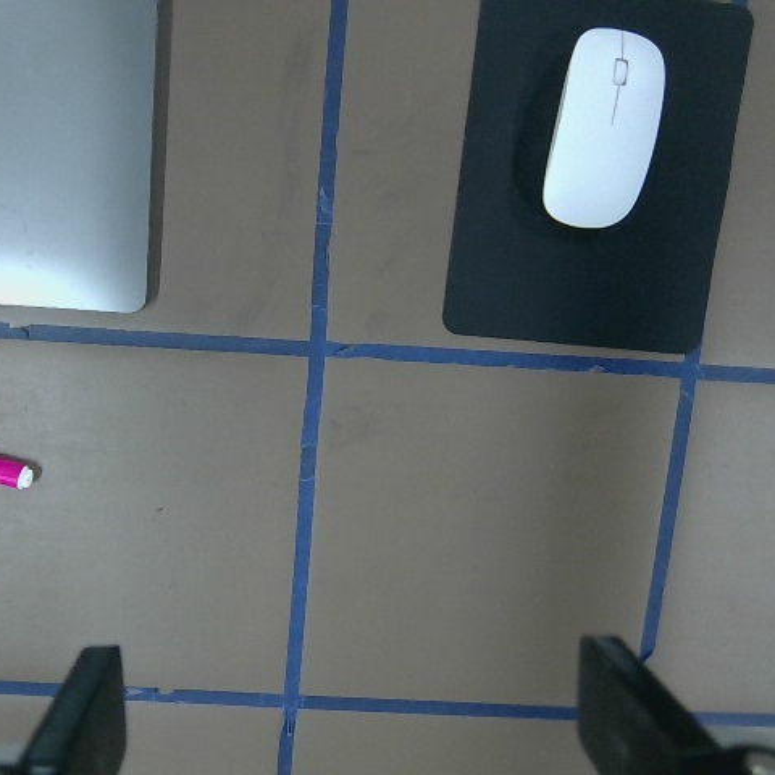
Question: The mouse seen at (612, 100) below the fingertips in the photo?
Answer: No.

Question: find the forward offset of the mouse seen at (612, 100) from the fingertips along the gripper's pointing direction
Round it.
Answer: 11 inches.

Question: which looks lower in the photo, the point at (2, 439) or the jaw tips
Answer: The jaw tips.

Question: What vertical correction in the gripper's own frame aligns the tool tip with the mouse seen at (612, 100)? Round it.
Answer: 8 inches up.

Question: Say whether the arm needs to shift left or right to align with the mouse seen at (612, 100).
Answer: Right.

